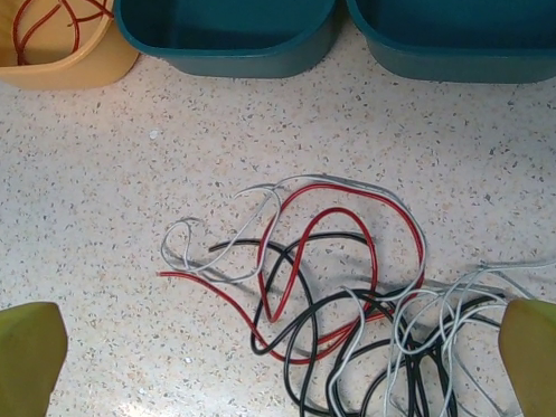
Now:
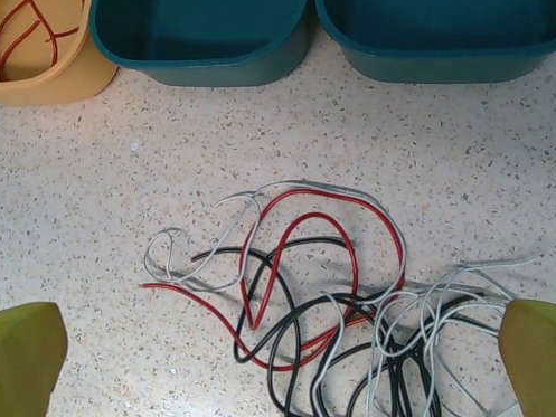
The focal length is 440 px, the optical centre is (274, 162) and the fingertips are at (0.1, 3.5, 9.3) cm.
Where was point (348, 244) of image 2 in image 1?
[368, 240]
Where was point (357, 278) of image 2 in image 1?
[376, 275]
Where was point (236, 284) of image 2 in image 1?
[254, 276]
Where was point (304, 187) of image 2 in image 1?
[325, 181]
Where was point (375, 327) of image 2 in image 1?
[394, 324]
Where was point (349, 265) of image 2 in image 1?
[368, 261]
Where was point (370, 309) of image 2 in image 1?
[389, 305]
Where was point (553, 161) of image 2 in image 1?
out of view
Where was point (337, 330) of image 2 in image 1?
[355, 325]
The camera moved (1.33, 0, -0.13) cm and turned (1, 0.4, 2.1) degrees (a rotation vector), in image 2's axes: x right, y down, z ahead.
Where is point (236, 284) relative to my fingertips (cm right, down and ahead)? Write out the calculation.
Match in image 1: (254, 276)
Lens distortion: small
Corrected for the turn = (254, 276) rotated by (-1, -0.4, -2.1) degrees = (255, 285)
Disparity in x = 255 - 236 = 19 px
Pixels from centre = 255 - 274 = -19 px
Depth = (focal length * move right - pixels from centre * move ahead) / disparity = (440 * 1.33 - (-19) * (-0.13)) / 19 = (585.2 - 2.47) / 19 = 582.73 / 19 = 30.7 cm
Right of the camera = (x - centre x) * depth / focal length = (236 - 274) * 30.7 / 440 = -2.7 cm
Down from the camera = (y - centre y) * depth / focal length = (284 - 162) * 30.7 / 440 = 8.5 cm
From the fingertips = (right, down, depth) - fingertips = (-2.7, 8.5, 30.7) - (0.1, 3.5, 9.3) = (-2.8, 5.0, 21.4) cm
Would the fingertips close on that exact spot? no
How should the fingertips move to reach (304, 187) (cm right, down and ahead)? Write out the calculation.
Match in image 1: (325, 181)
Lens distortion: small
Corrected for the turn = (325, 181) rotated by (-1, -0.4, -2.1) degrees = (323, 187)
Disparity in x = 323 - 304 = 19 px
Pixels from centre = 323 - 274 = 49 px
Depth = (focal length * move right - pixels from centre * move ahead) / disparity = (440 * 1.33 - 49 * (-0.13)) / 19 = (585.2 - (-6.37)) / 19 = 591.57 / 19 = 31.1 cm
Right of the camera = (x - centre x) * depth / focal length = (304 - 274) * 31.1 / 440 = 2.1 cm
Down from the camera = (y - centre y) * depth / focal length = (187 - 162) * 31.1 / 440 = 1.8 cm
From the fingertips = (right, down, depth) - fingertips = (2.1, 1.8, 31.1) - (0.1, 3.5, 9.3) = (2.0, -1.7, 21.8) cm
Would the fingertips close on that exact spot? no
